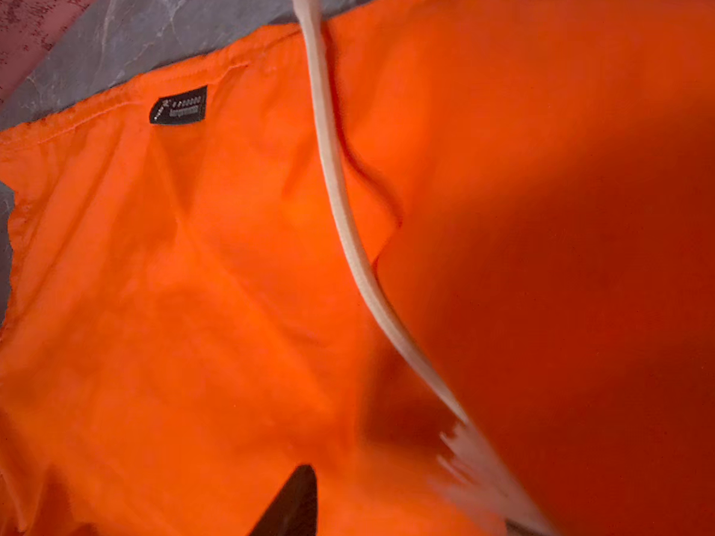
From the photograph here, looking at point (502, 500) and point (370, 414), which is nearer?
point (502, 500)

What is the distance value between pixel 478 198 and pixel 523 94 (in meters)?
0.03

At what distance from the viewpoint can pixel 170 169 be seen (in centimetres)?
18.5

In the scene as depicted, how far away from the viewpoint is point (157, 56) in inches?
8.59

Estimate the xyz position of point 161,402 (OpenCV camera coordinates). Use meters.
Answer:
(-0.077, 0.050, 0.176)

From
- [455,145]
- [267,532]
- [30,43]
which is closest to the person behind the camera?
[267,532]

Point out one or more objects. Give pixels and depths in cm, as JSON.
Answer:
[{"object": "small black label", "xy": [177, 106], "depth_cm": 19.0}, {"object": "orange shorts", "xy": [210, 313], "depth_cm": 15.9}, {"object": "white drawstring", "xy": [335, 168], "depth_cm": 11.8}]

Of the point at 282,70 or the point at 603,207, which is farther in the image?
the point at 282,70

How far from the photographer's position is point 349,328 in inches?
4.75

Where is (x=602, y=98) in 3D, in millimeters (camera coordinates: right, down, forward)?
(53, -34, 81)

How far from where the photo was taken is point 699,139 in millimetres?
72

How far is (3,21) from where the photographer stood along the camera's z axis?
1.075 feet

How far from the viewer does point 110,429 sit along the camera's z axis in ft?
0.67

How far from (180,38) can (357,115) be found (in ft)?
0.43

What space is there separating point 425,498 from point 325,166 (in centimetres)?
9.1

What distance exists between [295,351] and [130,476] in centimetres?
11.4

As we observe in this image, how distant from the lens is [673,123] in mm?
74

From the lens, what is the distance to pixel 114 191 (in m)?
0.22
